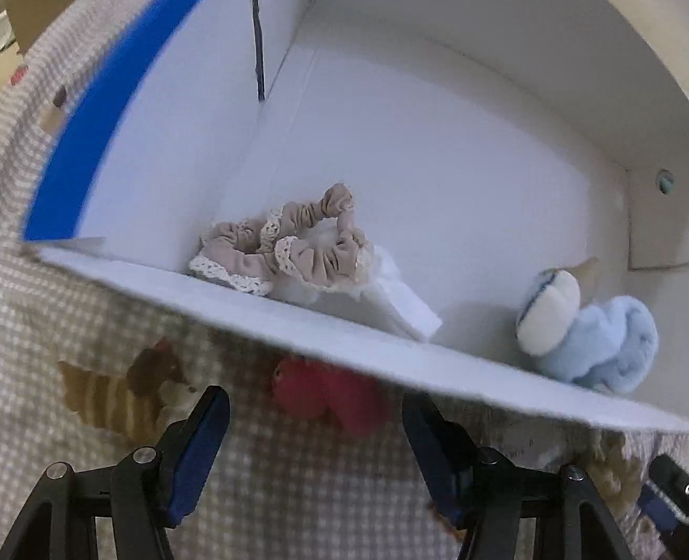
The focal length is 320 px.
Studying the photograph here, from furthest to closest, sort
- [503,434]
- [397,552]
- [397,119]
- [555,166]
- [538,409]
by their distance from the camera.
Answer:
1. [555,166]
2. [397,119]
3. [503,434]
4. [397,552]
5. [538,409]

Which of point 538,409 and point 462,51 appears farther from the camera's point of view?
point 462,51

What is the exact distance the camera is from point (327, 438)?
13.1cm

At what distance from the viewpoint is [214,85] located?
90 mm

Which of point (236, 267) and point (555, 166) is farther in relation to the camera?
point (555, 166)

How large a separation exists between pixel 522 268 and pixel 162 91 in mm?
201

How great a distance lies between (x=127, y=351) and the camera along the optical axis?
0.112 meters

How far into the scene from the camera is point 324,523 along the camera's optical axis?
114 millimetres

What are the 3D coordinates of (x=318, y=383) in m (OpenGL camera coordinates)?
(-0.009, -0.038, -0.115)

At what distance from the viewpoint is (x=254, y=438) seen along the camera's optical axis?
4.79 inches

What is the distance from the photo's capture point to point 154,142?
0.221 feet

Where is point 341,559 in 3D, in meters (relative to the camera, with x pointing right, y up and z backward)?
(0.002, -0.124, -0.105)

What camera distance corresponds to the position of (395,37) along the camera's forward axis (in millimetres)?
185

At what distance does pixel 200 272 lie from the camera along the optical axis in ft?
0.387

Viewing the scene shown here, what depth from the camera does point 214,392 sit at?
0.097 meters

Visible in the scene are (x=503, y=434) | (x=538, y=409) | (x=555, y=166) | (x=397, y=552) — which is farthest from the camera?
(x=555, y=166)

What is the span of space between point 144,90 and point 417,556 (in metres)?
0.205

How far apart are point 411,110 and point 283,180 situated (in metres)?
0.093

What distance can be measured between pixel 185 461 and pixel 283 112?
0.572 feet

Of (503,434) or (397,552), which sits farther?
(503,434)

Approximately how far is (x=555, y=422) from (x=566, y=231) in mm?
132

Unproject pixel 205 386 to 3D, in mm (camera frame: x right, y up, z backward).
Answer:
(-58, -44, -122)

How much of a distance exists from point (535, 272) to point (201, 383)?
0.660 feet
